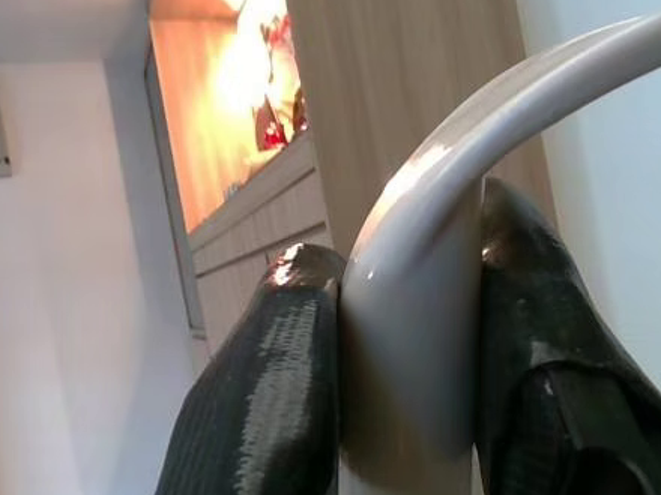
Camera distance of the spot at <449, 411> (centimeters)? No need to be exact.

Close to 8cm.

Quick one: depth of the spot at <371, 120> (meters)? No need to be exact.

Depth: 0.97m.

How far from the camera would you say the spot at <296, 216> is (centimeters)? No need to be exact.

Depth: 107cm.

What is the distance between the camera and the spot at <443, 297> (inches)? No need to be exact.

3in or so.

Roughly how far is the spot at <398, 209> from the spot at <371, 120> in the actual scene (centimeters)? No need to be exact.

roughly 92cm

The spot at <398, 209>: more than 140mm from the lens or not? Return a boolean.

False

